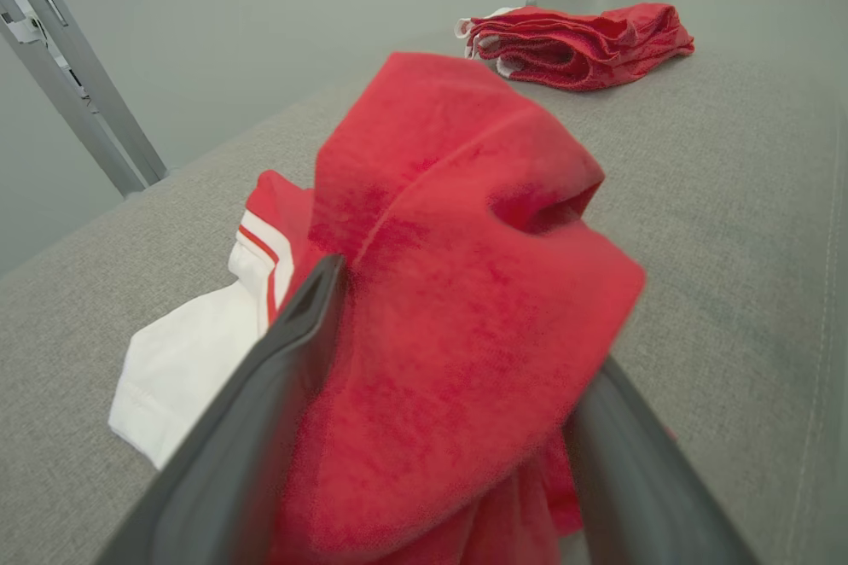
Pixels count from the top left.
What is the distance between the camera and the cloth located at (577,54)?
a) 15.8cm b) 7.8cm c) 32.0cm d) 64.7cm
c) 32.0cm

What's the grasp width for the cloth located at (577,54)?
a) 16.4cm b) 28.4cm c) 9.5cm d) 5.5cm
d) 5.5cm

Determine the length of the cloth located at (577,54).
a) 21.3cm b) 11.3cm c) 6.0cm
a) 21.3cm

